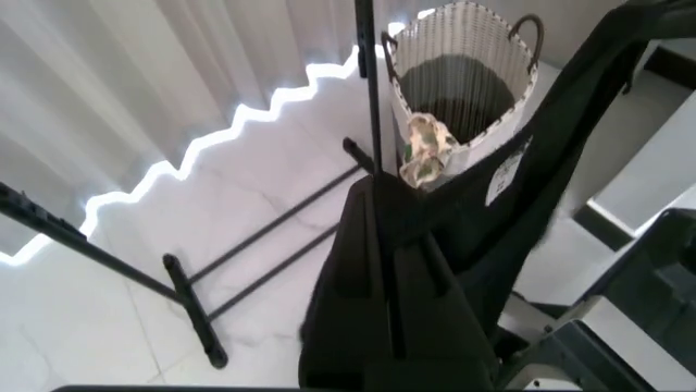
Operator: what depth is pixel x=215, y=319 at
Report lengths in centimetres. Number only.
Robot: 102.4
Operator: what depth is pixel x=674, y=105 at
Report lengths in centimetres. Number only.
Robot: 125.5
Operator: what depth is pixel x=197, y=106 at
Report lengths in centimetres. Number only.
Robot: 119.2
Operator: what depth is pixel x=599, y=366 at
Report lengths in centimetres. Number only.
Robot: 45.4
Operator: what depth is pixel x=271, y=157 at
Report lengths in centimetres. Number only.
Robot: 132.2
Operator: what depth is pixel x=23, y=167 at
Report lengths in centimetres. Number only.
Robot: 99.6
